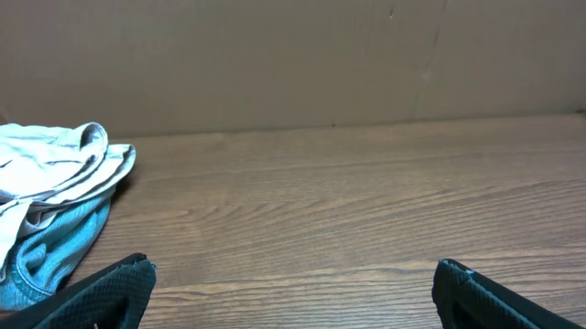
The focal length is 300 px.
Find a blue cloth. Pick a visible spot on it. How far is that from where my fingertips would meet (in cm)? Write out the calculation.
Where the fingertips would meet: pixel (291, 270), depth ≈ 9.5 cm
Blue cloth: pixel (46, 257), depth ≈ 27.6 cm
Forward = object depth − fingertip depth = 27.6 − 9.5 = 18.1 cm
Right of the fingertips ≈ -23.2 cm
Down from the fingertips ≈ 5.3 cm
Straight-line distance = √(forward² + right² + down²) = √(18.1² + (-23.2)² + 5.3²) = 29.9 cm
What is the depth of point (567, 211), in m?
0.39
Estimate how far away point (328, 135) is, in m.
0.59
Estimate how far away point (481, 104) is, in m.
0.66
